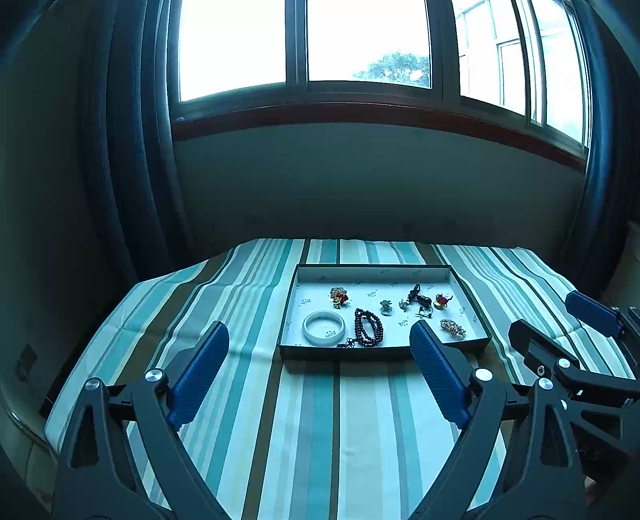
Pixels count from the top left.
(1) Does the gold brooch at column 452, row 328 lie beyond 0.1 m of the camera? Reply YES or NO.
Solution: YES
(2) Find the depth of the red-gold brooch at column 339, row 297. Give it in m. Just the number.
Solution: 0.44
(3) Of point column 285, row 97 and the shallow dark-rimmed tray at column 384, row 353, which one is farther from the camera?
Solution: point column 285, row 97
